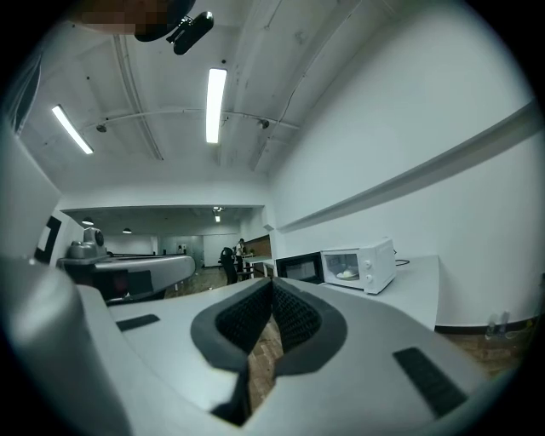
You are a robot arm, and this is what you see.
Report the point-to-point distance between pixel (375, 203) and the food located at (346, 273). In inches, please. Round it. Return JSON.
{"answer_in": 34}
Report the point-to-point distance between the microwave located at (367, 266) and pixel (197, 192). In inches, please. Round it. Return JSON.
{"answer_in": 122}
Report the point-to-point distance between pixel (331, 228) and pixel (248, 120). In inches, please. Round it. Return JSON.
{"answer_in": 90}
